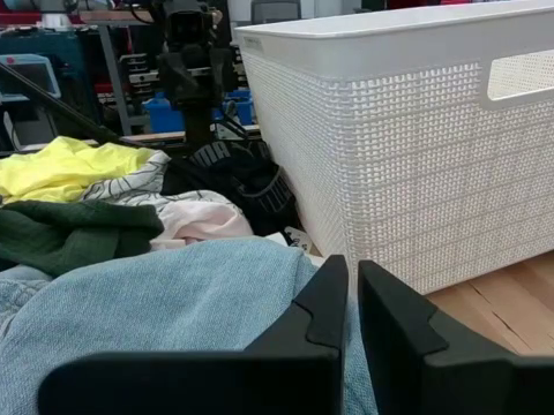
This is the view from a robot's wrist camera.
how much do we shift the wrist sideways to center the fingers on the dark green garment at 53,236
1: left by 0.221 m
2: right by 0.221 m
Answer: 1
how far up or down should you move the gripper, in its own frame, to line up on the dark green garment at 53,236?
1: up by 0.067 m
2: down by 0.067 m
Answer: 2
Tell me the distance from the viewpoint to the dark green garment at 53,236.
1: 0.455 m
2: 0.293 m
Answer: 2
